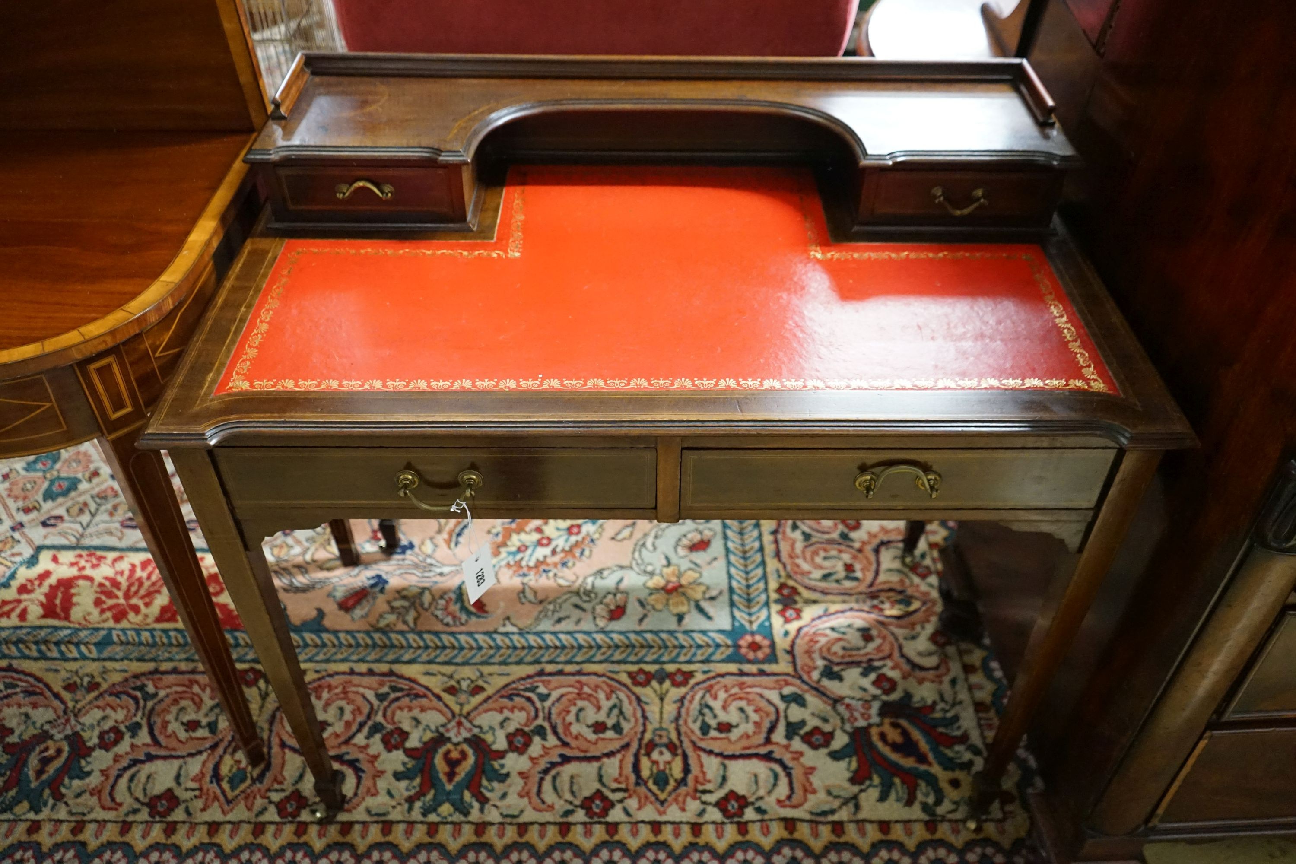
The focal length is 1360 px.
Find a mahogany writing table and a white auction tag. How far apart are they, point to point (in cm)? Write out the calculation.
Mahogany writing table: at (657, 384), depth ≈ 115.3 cm
White auction tag: at (476, 560), depth ≈ 125.1 cm
Offset across the image ≈ 23.0 cm
Depth offset = 125.1 - 115.3 = 9.8 cm
Straight-line distance = √(offset across the image² + depth offset²) = √(23.0² + 9.8²) = 25.0 cm
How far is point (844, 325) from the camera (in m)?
1.219
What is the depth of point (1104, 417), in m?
1.140
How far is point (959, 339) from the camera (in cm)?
121.0
